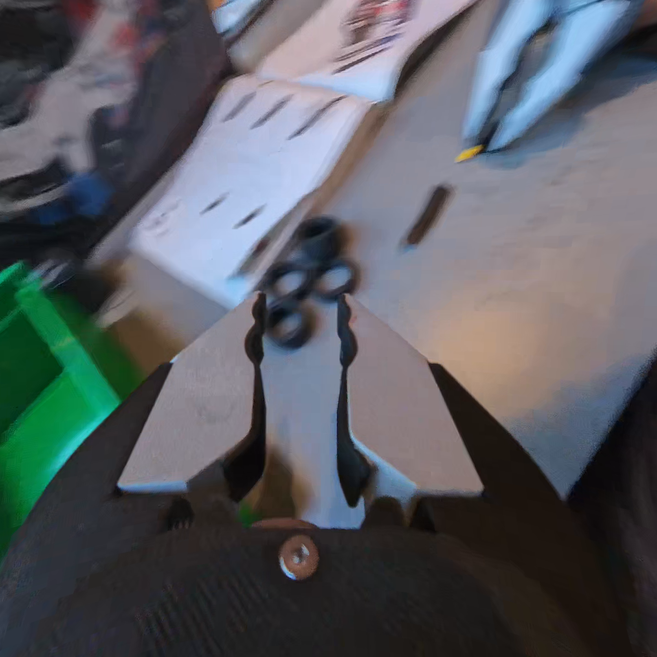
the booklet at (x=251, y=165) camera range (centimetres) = 34.9
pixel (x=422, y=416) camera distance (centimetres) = 8.0
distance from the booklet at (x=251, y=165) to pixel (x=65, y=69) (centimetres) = 18.2
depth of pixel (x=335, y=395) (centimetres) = 26.6
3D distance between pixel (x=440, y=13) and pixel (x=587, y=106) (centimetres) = 20.6
